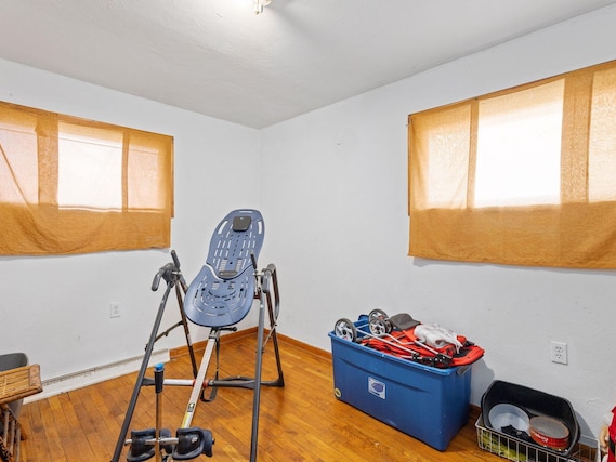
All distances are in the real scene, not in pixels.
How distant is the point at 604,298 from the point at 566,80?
1184mm

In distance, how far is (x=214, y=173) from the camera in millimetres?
3339

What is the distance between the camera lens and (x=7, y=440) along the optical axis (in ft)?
5.26

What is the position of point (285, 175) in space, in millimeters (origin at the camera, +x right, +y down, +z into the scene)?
(-249, -595, 3438)

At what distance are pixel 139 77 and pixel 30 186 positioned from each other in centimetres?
111

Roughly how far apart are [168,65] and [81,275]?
1737 millimetres

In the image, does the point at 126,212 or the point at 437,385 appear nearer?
the point at 437,385

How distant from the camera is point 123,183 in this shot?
2.68 metres

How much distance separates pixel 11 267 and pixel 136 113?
5.03 ft

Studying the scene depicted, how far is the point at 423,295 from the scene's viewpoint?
2372 millimetres

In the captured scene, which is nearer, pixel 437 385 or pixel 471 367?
pixel 437 385

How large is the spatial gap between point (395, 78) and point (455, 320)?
184 centimetres

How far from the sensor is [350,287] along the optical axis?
285 centimetres

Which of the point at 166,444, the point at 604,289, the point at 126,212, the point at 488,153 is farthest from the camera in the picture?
the point at 126,212

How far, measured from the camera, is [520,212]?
193cm

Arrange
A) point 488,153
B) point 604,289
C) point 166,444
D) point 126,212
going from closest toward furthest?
1. point 166,444
2. point 604,289
3. point 488,153
4. point 126,212

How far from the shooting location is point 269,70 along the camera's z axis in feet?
7.56

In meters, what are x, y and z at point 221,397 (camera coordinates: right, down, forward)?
(-0.64, 1.22, 2.33)

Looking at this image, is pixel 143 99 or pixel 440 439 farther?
pixel 143 99

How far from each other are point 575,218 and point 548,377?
36.2 inches

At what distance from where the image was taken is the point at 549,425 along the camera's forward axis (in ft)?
5.64

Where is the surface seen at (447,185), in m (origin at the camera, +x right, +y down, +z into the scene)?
(0.96, -0.31, 2.22)

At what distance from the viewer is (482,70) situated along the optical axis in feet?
6.87
